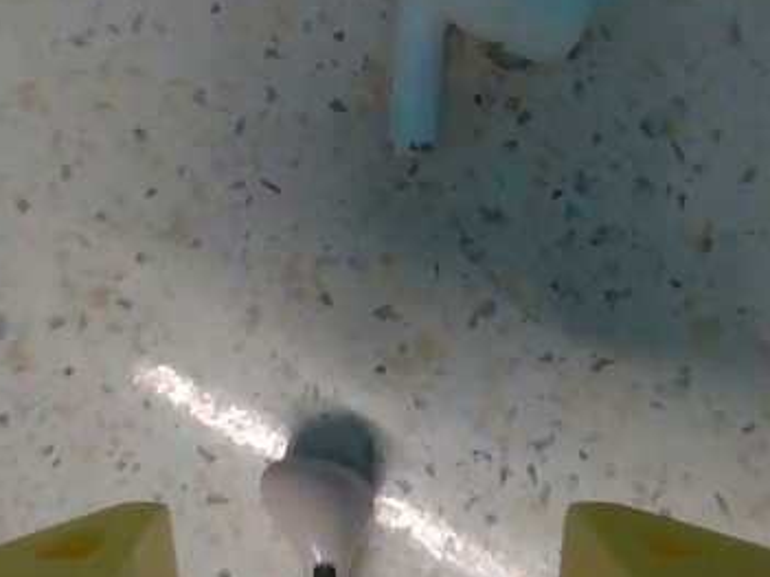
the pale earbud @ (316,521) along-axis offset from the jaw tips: 2.0 cm
